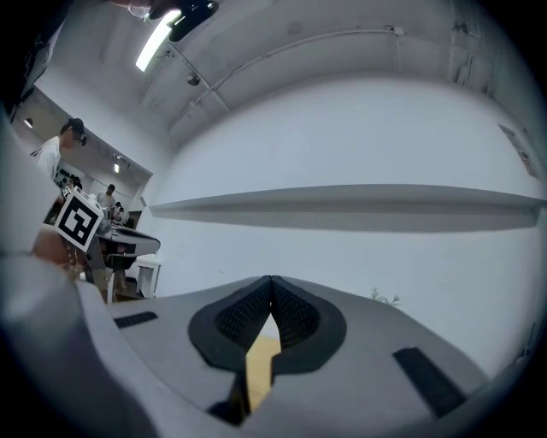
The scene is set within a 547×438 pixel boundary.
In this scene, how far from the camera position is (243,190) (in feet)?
2.443

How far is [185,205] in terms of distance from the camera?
1.244 metres

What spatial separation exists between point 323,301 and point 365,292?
58.7cm

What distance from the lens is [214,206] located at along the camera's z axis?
107.9 centimetres

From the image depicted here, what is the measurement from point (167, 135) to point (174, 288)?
9.842 ft

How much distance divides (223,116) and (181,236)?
6.068ft

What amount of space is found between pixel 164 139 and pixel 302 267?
3402mm

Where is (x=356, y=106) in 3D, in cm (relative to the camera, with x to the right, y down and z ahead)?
(56.0, -72.4, 62.3)

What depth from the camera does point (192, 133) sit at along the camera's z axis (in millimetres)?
2108

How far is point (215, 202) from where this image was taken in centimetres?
97.8

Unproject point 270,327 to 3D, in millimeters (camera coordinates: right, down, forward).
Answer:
(-15, 570, 528)

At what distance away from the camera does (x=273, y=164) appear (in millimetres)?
718

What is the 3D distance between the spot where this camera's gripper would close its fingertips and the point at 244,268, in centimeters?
69.5

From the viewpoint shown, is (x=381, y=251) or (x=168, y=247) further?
(x=168, y=247)

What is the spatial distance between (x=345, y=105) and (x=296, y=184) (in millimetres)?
734

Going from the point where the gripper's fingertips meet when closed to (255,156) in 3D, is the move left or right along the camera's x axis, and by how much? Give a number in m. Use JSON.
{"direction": "left", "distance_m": 0.118}

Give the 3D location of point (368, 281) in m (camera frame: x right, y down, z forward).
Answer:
(0.411, 0.288, 0.445)

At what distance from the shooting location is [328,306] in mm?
61

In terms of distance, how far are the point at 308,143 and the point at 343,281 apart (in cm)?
73.4

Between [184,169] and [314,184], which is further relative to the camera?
[184,169]

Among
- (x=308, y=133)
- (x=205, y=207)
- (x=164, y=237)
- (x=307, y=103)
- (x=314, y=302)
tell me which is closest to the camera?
(x=314, y=302)

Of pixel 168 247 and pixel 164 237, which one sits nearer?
pixel 168 247

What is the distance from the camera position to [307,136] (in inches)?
27.37

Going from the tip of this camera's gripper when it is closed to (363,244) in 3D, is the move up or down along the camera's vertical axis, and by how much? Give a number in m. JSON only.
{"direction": "down", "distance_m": 0.084}

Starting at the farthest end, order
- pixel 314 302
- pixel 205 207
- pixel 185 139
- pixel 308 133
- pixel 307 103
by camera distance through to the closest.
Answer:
pixel 185 139, pixel 205 207, pixel 307 103, pixel 308 133, pixel 314 302

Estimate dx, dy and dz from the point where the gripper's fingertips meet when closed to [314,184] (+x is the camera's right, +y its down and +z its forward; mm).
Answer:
(192, -186, 447)

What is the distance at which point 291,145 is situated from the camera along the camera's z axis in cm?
72.0
